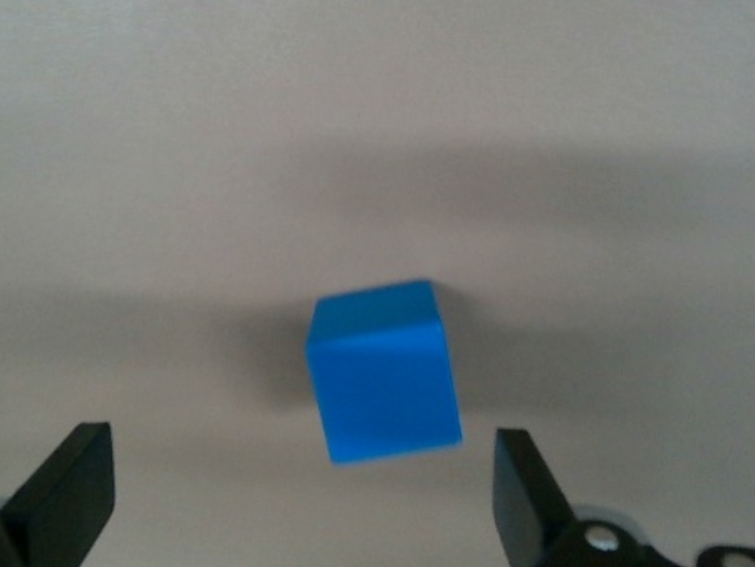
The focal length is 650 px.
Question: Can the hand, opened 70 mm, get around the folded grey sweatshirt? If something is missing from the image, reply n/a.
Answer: n/a

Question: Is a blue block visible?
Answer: Yep

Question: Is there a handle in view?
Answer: Nope

